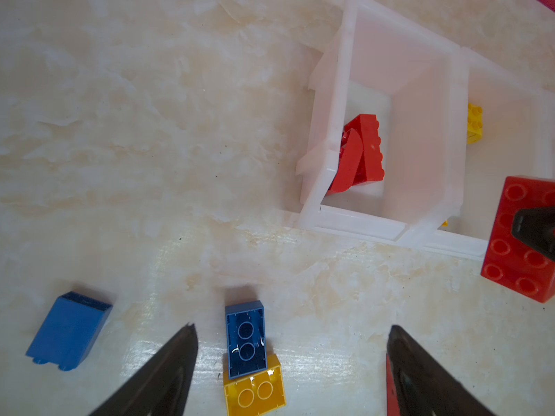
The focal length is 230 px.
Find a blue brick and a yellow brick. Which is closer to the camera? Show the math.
Blue brick: at (66, 335), depth ≈ 16.4 cm
Yellow brick: at (254, 392), depth ≈ 19.2 cm
Compare the depths: 16.4 < 19.2
Closer to the camera: blue brick
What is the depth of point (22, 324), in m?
0.169
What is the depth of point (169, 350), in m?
0.077
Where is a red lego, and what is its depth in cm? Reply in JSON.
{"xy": [515, 266], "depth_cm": 13.9}
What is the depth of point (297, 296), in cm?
23.3
